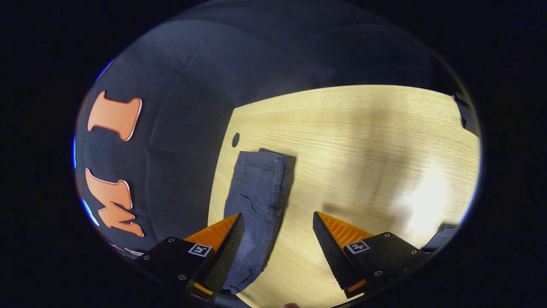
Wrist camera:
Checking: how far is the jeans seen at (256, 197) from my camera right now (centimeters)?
Around 27.0 cm.
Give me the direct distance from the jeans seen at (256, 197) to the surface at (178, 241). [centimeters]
Around 21.2 cm.
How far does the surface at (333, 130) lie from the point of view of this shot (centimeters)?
Around 18.8 cm.
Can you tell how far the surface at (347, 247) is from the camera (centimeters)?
Around 6.2 cm.
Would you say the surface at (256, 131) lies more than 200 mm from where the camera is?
Yes.
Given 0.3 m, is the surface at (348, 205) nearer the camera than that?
Yes.
